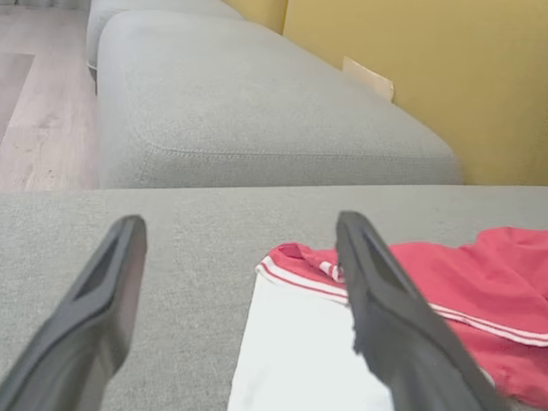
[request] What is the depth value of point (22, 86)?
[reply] The depth is 173.7 cm.
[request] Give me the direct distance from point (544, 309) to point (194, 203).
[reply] Looks like 28.1 cm.
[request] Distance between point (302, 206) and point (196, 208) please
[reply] Around 10.2 cm, point to point.
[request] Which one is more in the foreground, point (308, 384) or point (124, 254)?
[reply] That's point (124, 254).
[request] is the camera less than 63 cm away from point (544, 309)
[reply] Yes.
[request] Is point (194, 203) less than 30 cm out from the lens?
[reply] No.
